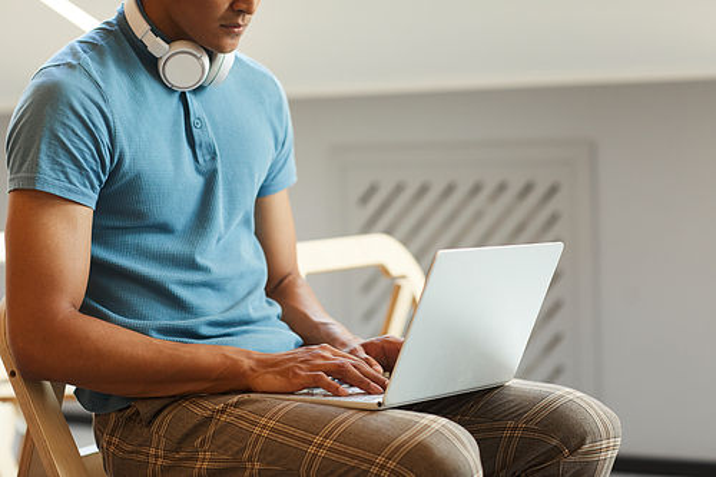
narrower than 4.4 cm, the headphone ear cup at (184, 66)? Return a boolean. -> False
